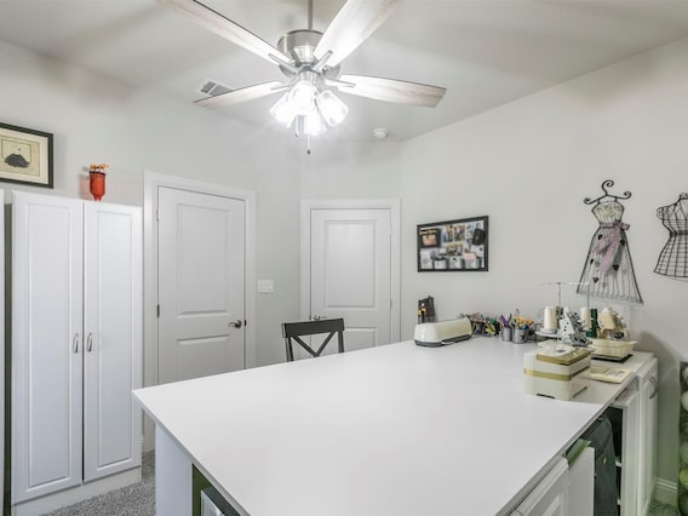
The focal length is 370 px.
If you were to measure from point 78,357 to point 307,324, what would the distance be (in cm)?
127

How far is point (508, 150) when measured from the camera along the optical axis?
2.76m

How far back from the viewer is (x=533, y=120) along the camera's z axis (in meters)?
2.61

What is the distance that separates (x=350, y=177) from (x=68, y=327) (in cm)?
248

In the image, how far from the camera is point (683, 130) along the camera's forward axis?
197cm

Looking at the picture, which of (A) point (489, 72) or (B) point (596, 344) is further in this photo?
(A) point (489, 72)

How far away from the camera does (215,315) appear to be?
297 cm

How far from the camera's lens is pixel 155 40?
2037 mm

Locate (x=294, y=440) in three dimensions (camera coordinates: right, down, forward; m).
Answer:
(-0.12, 0.45, 0.91)

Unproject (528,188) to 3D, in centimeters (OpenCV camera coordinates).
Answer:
(134, -51, 264)

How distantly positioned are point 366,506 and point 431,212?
2856 millimetres

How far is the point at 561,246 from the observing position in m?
2.46

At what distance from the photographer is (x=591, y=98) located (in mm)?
2321

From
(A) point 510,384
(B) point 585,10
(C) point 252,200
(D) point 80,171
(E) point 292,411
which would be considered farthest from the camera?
(C) point 252,200

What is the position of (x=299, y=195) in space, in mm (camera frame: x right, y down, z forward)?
(-432, -610, 3580)

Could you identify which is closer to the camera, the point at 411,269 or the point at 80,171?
the point at 80,171

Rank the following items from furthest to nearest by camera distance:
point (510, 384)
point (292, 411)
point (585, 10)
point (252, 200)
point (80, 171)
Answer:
1. point (252, 200)
2. point (80, 171)
3. point (585, 10)
4. point (510, 384)
5. point (292, 411)

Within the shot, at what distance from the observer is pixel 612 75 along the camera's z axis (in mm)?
2232

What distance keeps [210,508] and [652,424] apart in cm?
211

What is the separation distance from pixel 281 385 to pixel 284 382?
5 cm

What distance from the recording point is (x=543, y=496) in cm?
79

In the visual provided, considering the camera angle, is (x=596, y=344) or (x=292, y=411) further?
(x=596, y=344)

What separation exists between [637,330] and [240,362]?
2.82 meters
